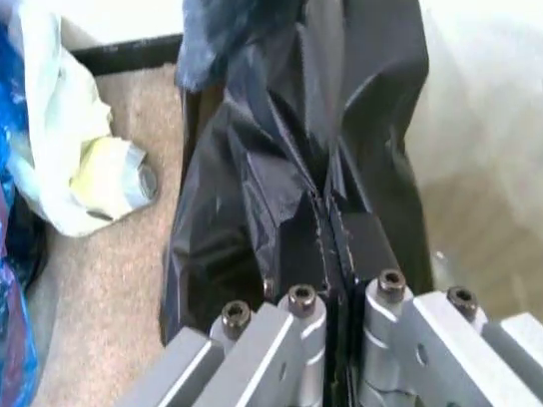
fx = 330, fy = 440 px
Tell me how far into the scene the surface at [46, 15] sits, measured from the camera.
The camera is 51.2 centimetres from the surface at [46, 15].
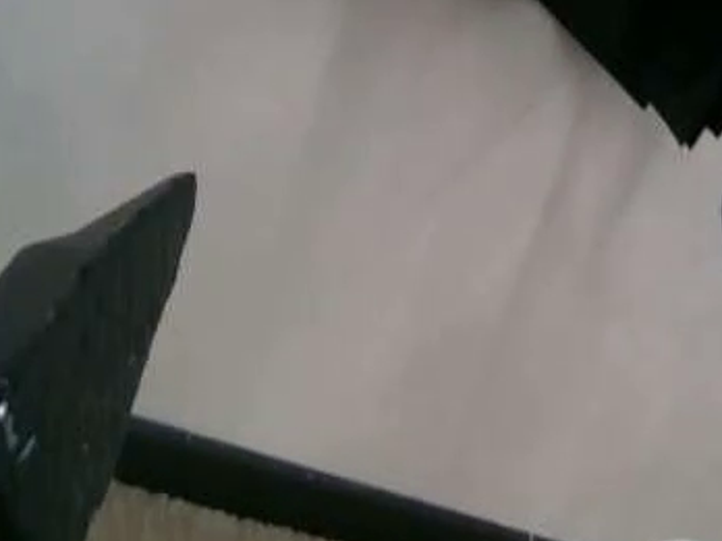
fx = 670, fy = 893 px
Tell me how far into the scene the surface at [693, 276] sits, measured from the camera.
The camera is 54.9 centimetres from the surface at [693, 276].
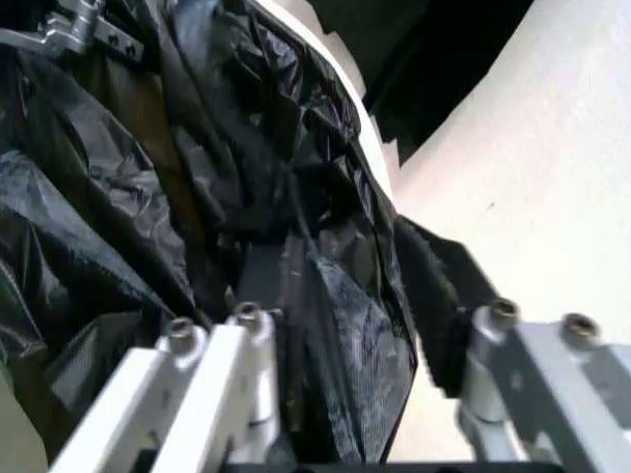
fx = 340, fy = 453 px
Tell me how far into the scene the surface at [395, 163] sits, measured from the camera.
The camera is 46.5 centimetres from the surface at [395, 163].
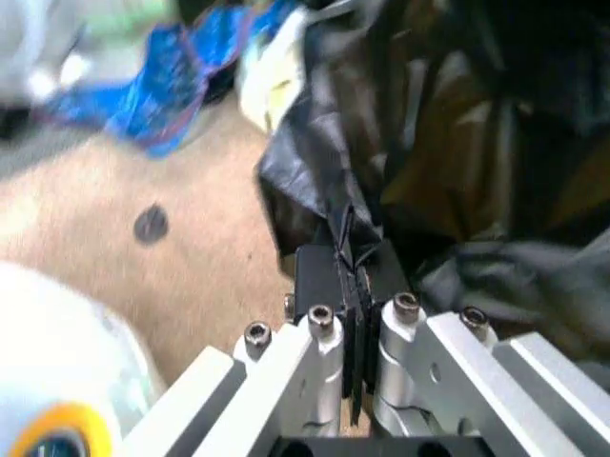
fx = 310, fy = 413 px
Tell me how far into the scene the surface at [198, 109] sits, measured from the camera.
The camera is 64.8 centimetres from the surface at [198, 109].
